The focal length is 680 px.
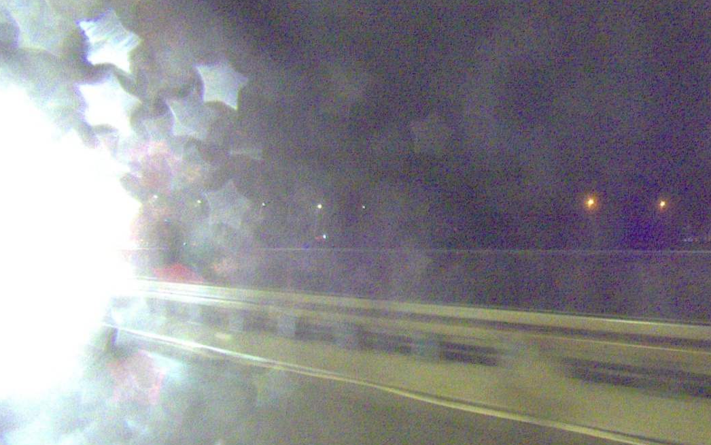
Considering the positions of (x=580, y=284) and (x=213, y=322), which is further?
(x=213, y=322)

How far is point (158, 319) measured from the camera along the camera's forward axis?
12480mm

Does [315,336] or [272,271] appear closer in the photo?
[315,336]

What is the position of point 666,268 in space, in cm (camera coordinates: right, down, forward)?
(385, 55, 810)

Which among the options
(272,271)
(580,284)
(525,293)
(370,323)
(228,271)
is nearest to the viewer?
(370,323)

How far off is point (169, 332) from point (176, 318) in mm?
1354

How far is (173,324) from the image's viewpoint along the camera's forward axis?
39.7 feet

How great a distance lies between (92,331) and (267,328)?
349 cm

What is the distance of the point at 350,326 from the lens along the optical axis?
321 inches

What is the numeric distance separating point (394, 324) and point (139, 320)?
687 cm

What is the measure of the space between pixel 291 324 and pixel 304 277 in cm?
444

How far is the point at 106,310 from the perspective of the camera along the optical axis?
1469cm

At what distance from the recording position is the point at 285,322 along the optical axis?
1112 cm

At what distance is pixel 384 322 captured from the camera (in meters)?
7.61

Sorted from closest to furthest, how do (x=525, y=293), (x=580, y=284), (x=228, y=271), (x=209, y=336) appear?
(x=580, y=284)
(x=525, y=293)
(x=209, y=336)
(x=228, y=271)

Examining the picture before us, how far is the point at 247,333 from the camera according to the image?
10.3m

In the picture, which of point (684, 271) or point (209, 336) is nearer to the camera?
point (684, 271)

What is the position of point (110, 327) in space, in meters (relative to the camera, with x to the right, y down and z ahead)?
(-4.27, 1.79, 12.34)

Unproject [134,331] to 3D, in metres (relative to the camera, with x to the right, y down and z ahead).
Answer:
(-3.70, 1.79, 11.85)

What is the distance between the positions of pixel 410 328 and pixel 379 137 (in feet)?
16.5

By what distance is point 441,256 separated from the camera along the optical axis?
11.0 m

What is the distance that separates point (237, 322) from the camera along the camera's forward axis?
10.4m

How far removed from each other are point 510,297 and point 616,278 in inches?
66.8
